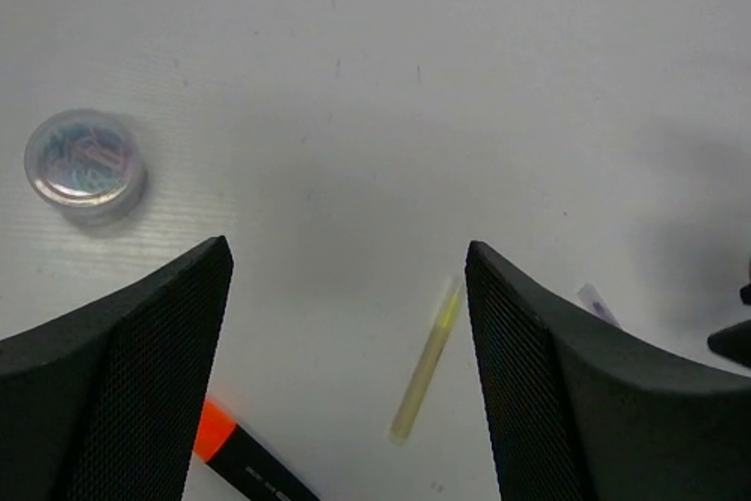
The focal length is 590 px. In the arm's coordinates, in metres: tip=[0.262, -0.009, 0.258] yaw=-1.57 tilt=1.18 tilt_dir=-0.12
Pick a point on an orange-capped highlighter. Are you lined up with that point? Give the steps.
Orange-capped highlighter: at (225, 446)
Where the gripper would land if lowered vertically: (253, 308)
Gap right in the picture ≈ -0.012 m
Gap up in the picture ≈ -0.081 m
Picture right, in the arm's axes = (cos(yaw), sin(yaw)) = (cos(-1.57), sin(-1.57)) = (0.001, -1.000)
Picture up, in the arm's axes = (-sin(yaw), cos(yaw)) = (1.000, 0.001)
Move = gap right · picture right + gap up · picture up = -0.012 · (0.001, -1.000) + (-0.081) · (1.000, 0.001) = (-0.081, 0.012) m
Goal = tip + move = (0.262, -0.009) + (-0.081, 0.012) = (0.181, 0.003) m
Distance to move = √((-0.081)² + 0.012²) = 0.082 m
Lined up (within 0.02 m)? 0.082 ≥ 0.02, so no
